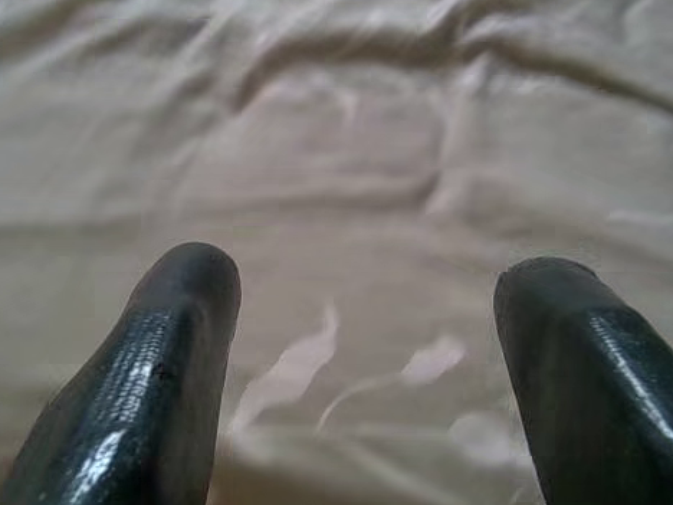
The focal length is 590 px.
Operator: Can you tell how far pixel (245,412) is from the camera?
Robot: Approx. 0.246 meters.
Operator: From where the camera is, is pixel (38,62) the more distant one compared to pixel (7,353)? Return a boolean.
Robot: True
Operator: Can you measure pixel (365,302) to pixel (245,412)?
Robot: Approx. 0.074 meters.
